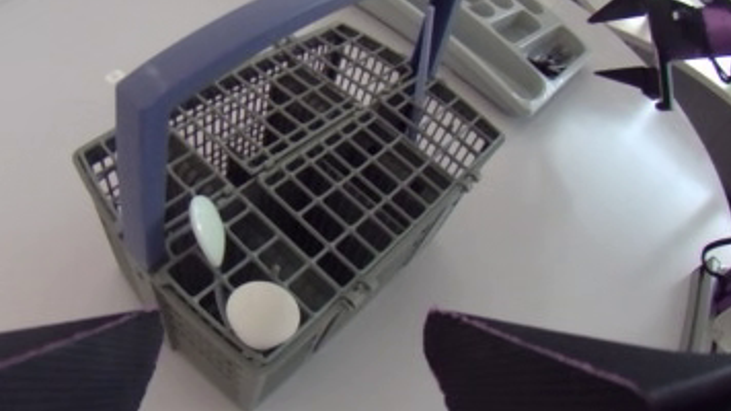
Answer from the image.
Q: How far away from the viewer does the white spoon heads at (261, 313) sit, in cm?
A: Looking through the camera, the white spoon heads at (261, 313) is about 16.1 cm away.
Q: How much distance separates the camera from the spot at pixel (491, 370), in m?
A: The spot at pixel (491, 370) lies at roughly 0.082 m from the camera.
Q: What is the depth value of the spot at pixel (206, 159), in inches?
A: The spot at pixel (206, 159) is at a depth of 8.6 in.
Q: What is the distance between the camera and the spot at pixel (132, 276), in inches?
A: Along the camera's viewing axis, the spot at pixel (132, 276) is 10.3 in out.
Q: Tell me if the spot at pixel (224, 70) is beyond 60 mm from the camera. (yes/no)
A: yes
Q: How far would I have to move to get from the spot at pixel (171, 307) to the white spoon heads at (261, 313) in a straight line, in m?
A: Measured in 3D, the distance from the spot at pixel (171, 307) to the white spoon heads at (261, 313) is 0.062 m.
